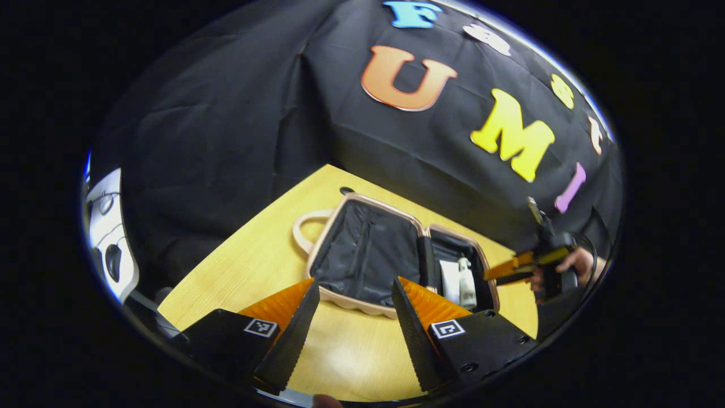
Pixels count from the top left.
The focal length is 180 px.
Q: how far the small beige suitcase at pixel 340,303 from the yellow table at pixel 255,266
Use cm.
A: The distance is about 15.0 cm.
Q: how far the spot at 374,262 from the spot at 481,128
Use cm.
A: The distance is about 56.3 cm.
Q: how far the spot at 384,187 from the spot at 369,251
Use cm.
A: The distance is about 37.0 cm.
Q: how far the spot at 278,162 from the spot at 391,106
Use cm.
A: The distance is about 48.3 cm.
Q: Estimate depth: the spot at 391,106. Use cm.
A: It's roughly 48.7 cm from the lens.
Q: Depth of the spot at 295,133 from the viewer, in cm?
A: Roughly 58.6 cm from the viewpoint.
